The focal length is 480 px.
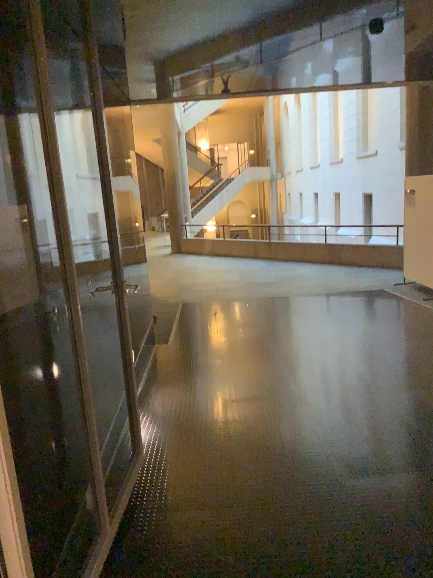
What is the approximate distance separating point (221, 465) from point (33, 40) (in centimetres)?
231

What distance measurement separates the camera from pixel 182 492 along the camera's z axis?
2.55 m

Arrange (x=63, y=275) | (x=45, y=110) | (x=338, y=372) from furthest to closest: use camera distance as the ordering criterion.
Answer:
(x=338, y=372) → (x=63, y=275) → (x=45, y=110)

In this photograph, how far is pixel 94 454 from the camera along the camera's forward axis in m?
2.09

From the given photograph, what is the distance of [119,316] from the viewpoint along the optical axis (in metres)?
2.60

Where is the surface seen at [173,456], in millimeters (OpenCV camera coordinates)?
(-258, 1069, 2934)

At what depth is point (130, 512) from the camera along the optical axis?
235 cm

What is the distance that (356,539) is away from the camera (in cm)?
209

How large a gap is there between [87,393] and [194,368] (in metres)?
2.48

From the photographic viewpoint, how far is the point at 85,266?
289 cm

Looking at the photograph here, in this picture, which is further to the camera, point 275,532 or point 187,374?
point 187,374

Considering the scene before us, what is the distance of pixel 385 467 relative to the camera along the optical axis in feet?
8.68

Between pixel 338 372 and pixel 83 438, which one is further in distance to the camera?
pixel 338 372

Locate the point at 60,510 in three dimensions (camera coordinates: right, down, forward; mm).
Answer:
(-717, 1054, 2205)

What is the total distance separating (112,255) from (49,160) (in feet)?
2.77

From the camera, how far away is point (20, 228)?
5.76 ft

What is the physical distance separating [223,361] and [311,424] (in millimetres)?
1510

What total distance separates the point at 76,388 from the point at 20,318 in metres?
0.45

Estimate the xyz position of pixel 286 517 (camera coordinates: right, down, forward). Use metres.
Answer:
(0.34, 1.11, 2.26)

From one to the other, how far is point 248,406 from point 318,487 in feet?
3.78

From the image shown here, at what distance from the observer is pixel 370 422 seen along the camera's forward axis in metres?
3.17

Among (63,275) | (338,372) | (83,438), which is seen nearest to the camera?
(63,275)
